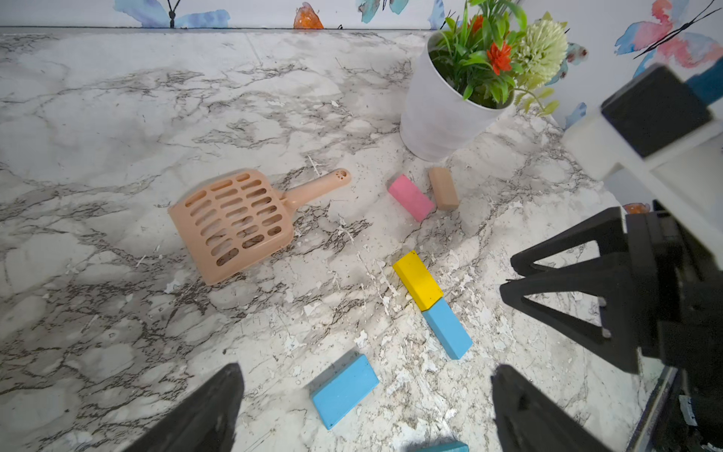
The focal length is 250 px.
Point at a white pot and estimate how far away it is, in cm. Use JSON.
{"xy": [443, 121], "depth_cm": 31.8}
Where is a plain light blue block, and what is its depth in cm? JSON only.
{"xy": [352, 383], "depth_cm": 23.2}
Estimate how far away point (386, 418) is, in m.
0.24
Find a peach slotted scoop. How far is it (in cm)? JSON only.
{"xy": [232, 220], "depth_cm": 24.4}
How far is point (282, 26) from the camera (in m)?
0.44
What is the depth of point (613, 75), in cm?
55.5
